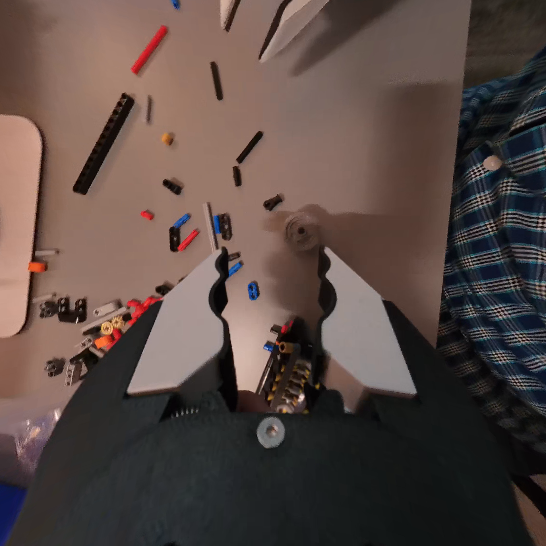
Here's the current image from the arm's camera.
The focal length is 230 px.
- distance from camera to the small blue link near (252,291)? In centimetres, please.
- 19.8 centimetres
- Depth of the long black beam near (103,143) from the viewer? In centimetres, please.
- 20.9 centimetres
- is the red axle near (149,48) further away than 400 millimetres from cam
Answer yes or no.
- no
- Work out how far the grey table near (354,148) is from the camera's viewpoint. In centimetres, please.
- 18.6 centimetres
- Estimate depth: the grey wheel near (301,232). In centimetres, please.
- 17.3 centimetres
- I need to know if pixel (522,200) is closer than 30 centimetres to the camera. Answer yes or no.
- yes
